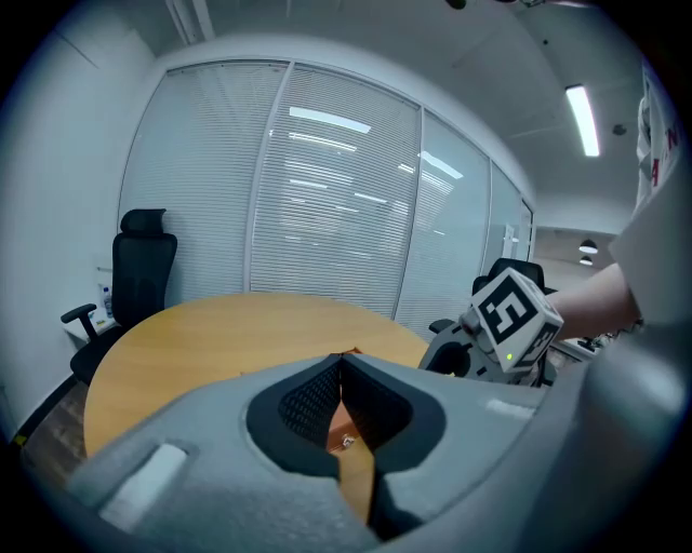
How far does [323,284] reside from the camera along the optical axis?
110.0 centimetres

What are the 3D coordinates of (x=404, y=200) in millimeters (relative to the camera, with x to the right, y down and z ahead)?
(471, -562, 1148)

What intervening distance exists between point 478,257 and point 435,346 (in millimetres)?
1945

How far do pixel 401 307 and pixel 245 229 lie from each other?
4.243ft

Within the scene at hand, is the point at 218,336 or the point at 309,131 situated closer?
the point at 218,336

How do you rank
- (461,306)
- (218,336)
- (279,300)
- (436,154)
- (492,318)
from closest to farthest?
(492,318), (218,336), (279,300), (436,154), (461,306)

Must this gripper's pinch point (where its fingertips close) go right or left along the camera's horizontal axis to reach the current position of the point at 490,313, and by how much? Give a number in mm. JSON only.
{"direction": "right", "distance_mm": 147}

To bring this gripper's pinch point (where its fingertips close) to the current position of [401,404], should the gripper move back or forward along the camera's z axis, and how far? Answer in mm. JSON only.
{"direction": "back", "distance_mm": 53}

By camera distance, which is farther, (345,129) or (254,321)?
(345,129)

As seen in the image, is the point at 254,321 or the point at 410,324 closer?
the point at 254,321

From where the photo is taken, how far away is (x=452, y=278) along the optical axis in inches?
57.00

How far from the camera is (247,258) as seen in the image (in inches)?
36.15

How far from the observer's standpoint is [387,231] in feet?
3.795

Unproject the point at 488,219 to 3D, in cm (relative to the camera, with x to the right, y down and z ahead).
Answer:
(170.0, -63.2, 149.7)

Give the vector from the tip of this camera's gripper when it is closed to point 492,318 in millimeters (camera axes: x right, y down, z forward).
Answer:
(146, -7, 22)

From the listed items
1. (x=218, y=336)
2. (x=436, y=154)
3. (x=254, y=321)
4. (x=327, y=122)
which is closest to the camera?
(x=218, y=336)

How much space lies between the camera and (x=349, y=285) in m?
1.156

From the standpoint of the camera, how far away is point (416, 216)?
3.929 feet

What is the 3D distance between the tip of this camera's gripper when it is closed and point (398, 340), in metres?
0.531

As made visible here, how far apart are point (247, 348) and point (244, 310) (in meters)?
0.265

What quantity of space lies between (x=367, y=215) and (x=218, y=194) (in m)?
0.975

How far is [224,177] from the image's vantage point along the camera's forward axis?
790mm

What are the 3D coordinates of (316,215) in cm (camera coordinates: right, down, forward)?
(-17.2, -36.9, 99.7)

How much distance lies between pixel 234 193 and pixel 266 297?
0.671 m

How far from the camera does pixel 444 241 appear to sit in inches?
52.54

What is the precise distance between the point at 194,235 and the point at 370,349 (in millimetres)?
1178

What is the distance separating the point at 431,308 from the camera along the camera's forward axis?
1436 mm
